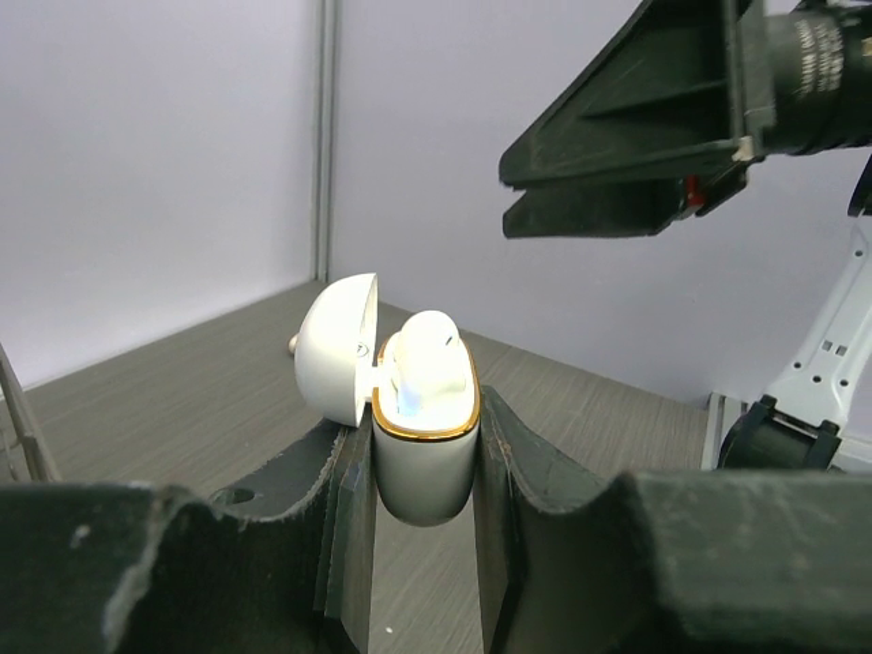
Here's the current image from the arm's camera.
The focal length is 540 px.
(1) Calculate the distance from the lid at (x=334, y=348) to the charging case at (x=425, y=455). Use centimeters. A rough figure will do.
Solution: 3 centimeters
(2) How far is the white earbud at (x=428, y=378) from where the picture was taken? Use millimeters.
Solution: 111 millimeters
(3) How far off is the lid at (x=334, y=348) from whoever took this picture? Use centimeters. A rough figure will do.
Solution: 10 centimeters
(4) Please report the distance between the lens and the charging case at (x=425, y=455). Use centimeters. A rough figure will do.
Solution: 11 centimeters
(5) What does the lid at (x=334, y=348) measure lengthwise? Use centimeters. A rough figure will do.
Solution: 3 centimeters
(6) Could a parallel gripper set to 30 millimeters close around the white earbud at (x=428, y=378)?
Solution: Yes
